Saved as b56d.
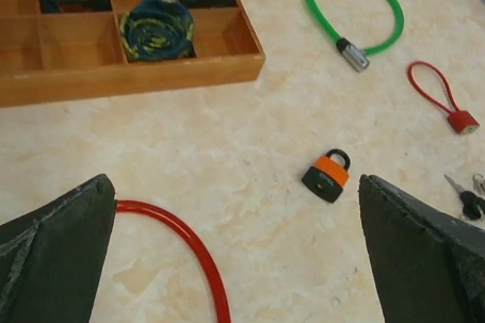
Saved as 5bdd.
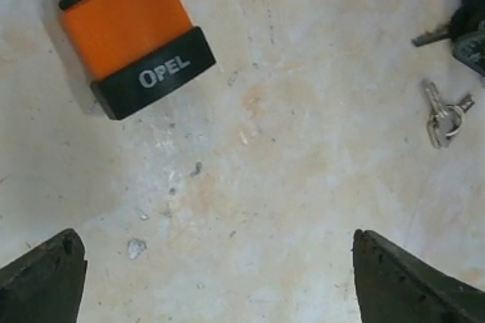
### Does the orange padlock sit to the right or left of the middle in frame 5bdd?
left

